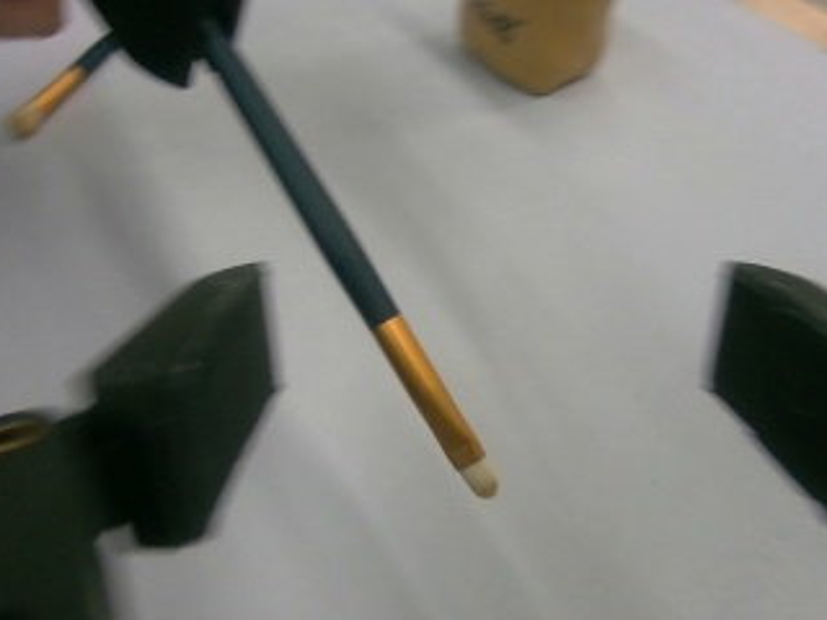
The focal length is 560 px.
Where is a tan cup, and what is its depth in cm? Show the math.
Pixel: (536, 40)
Edge pixels: (469, 47), (603, 47)
Size in the image = 603 − 469 = 134 px
True size ≈ 7.4 cm
Distance from the camera = focal length × true size ÷ size in the image = 560 × 7.4 ÷ 134 = 30.9 cm
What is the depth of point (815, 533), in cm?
18.1
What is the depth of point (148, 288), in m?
0.223
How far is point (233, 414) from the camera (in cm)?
7.7
